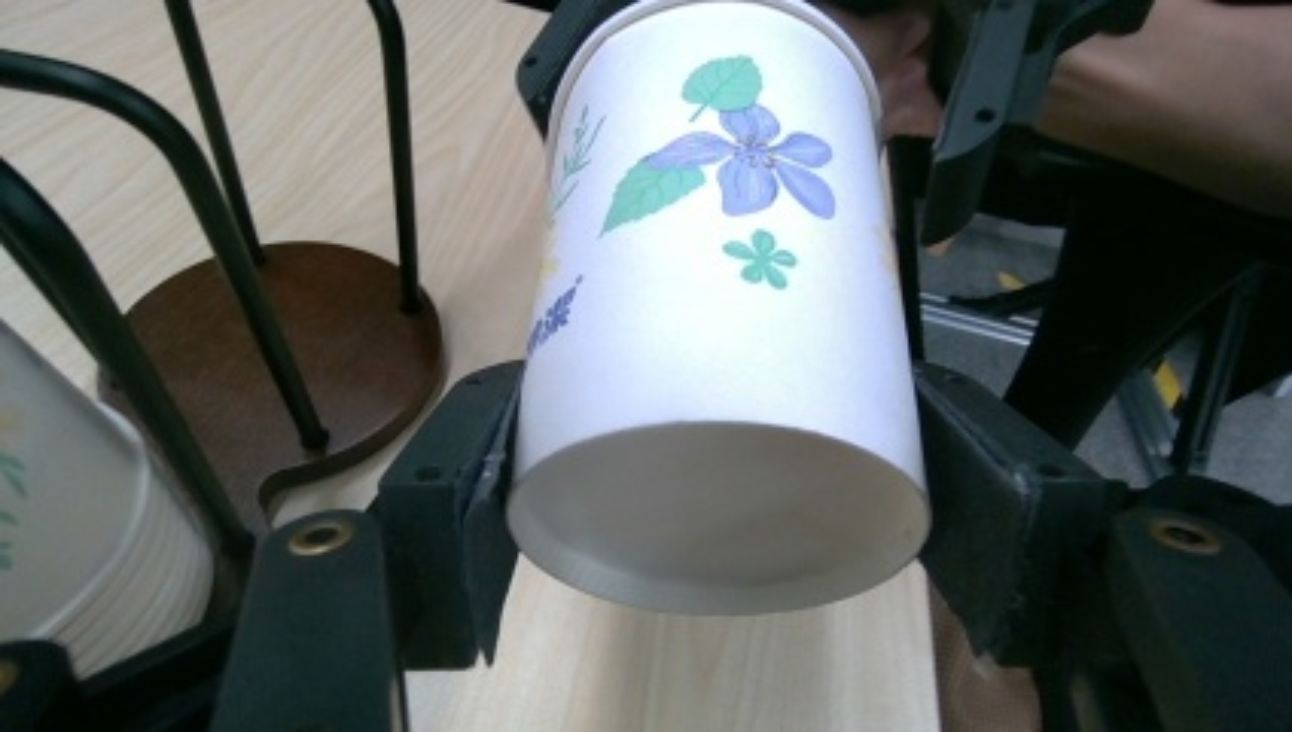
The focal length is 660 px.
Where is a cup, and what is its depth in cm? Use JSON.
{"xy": [726, 306], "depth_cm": 6.7}
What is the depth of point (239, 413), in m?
0.209
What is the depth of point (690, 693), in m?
0.187
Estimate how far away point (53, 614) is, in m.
0.123
